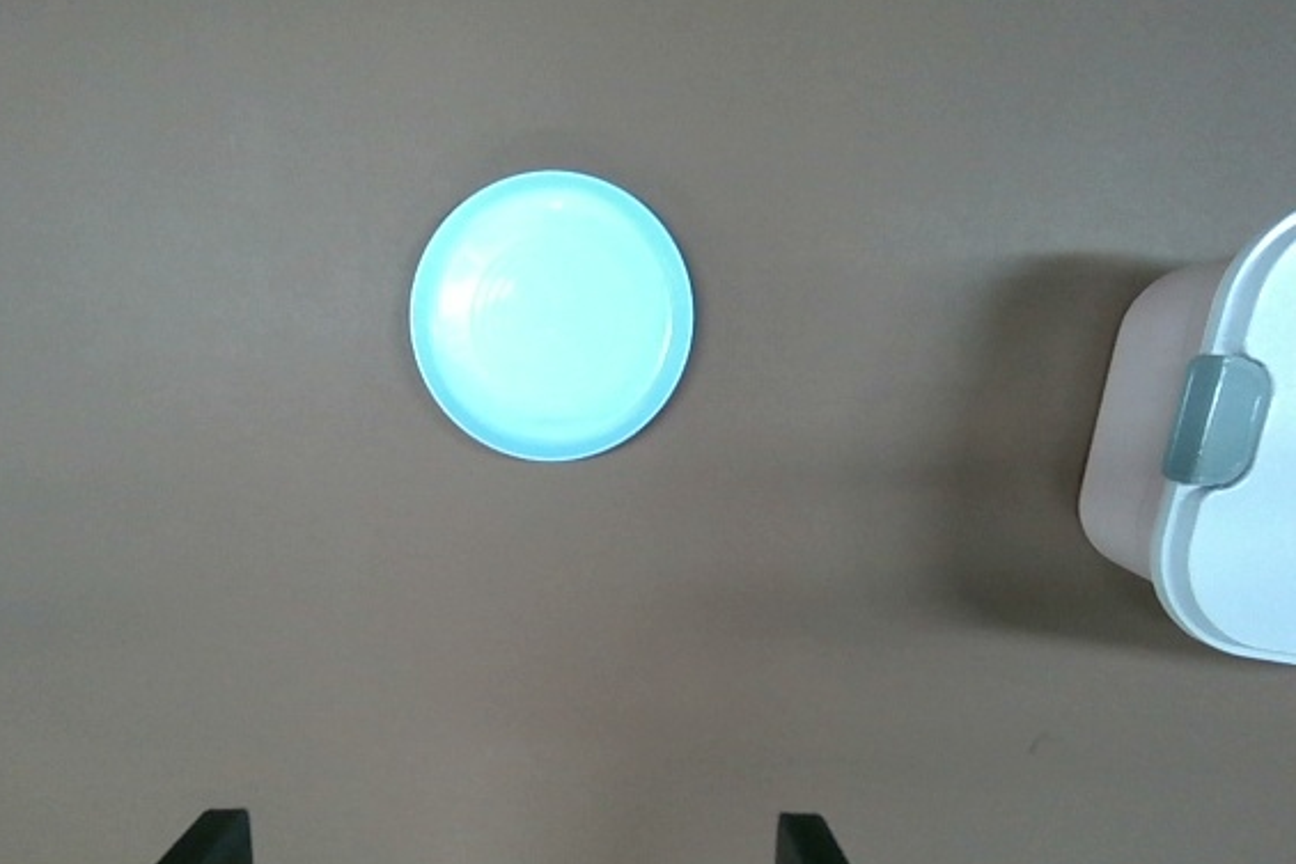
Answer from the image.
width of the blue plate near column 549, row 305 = 7.3 inches
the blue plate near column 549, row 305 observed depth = 23.2 inches
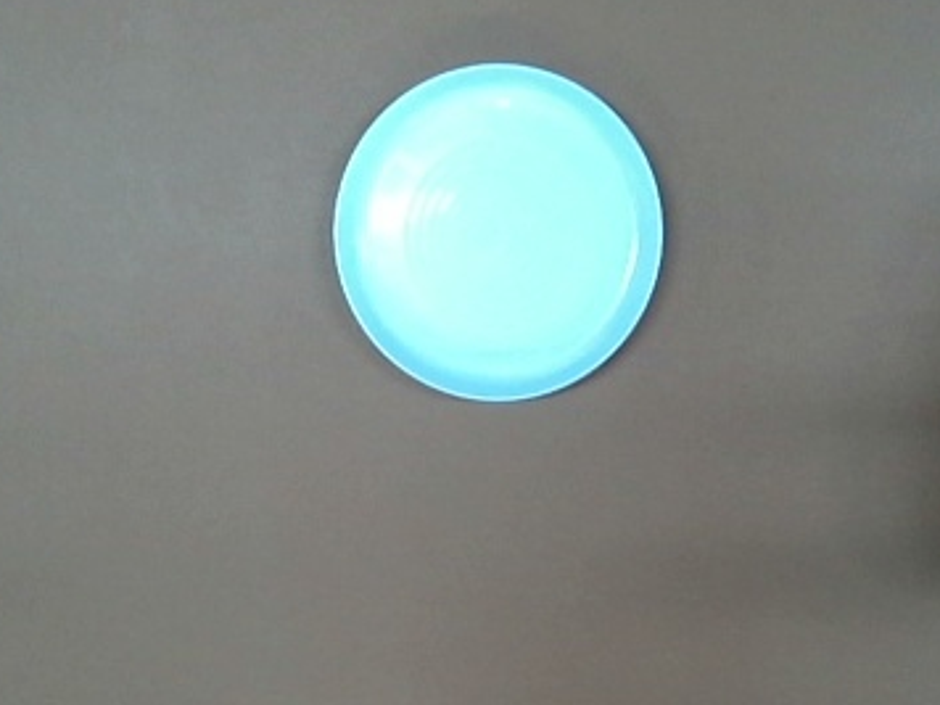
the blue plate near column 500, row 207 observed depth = 23.0 inches
